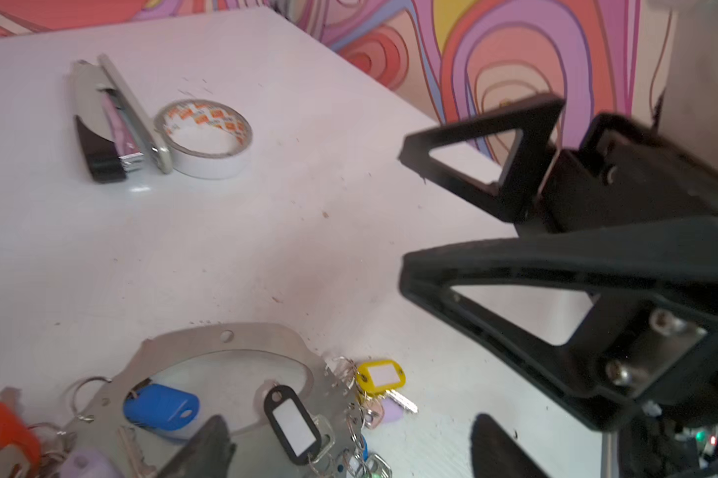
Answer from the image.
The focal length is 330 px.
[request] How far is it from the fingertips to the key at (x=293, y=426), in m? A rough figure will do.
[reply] Around 0.14 meters, I'd say.
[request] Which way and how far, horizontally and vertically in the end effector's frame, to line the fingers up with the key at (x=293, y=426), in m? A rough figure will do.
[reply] It's 0.04 meters left and 0.11 meters down.
